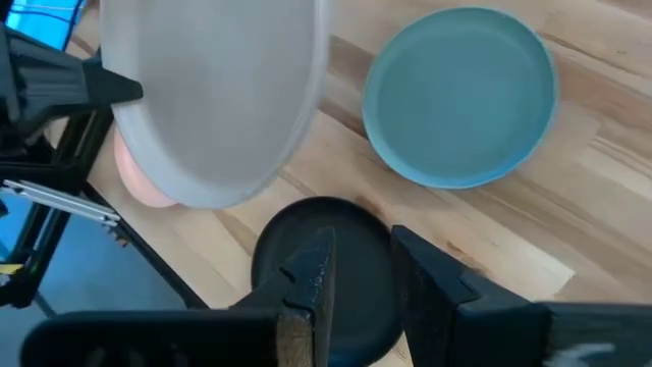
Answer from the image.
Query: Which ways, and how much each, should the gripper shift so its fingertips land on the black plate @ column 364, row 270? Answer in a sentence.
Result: The three-part move needed to put the fingertips on the black plate @ column 364, row 270 is 26 millimeters to the right, 171 millimeters down and 226 millimeters forward.
